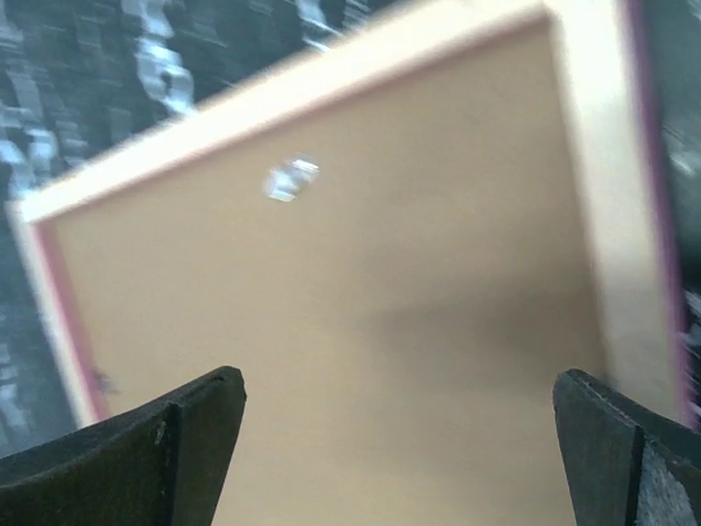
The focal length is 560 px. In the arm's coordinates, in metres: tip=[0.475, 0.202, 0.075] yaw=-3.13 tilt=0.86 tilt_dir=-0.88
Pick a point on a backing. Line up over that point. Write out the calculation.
Backing: at (393, 284)
Spot straight below the gripper: (487, 338)
Gap right in the image: about -0.038 m
Gap up in the image: about 0.014 m
Image right, in the arm's axes = (cos(yaw), sin(yaw)) = (cos(-3.13), sin(-3.13)) = (-1.000, -0.012)
Image up, in the arm's axes = (-sin(yaw), cos(yaw)) = (0.012, -1.000)
Move = gap right * image right + gap up * image up = -0.038 * (-1.000, -0.012) + 0.014 * (0.012, -1.000) = (0.038, -0.014) m
Target = tip + move = (0.475, 0.202) + (0.038, -0.014) = (0.513, 0.188) m
Distance to move = sqrt(0.038^2 + (-0.014)^2) = 0.040 m
Lined up already (within 0.02 m)? 0.040 >= 0.02, so no
